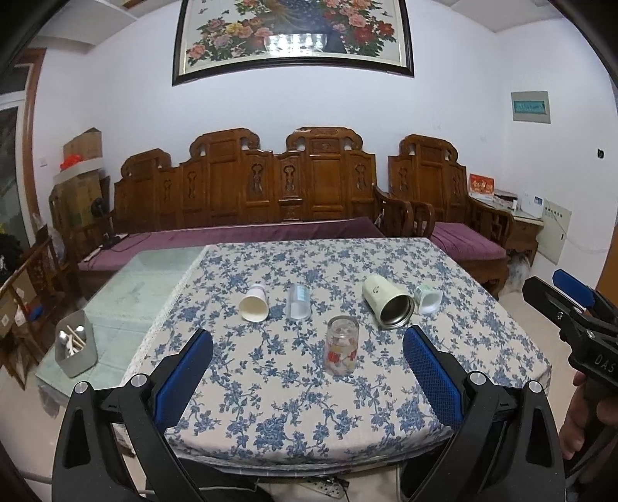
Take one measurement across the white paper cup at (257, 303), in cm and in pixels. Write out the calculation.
True span ≈ 6.8 cm
Edges: (239, 303), (268, 303)
Apparent span = 268 − 239 = 29 px
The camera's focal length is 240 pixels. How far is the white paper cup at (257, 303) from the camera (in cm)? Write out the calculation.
Distance from the camera = focal length × true span ÷ apparent span = 240 × 6.8 ÷ 29 = 56.3 cm
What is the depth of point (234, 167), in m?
1.50
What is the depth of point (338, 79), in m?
1.29
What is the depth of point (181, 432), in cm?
27.5
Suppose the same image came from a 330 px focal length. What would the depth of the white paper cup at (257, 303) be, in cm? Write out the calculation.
Distance from the camera = focal length × true span ÷ apparent span = 330 × 6.8 ÷ 29 = 77.4 cm
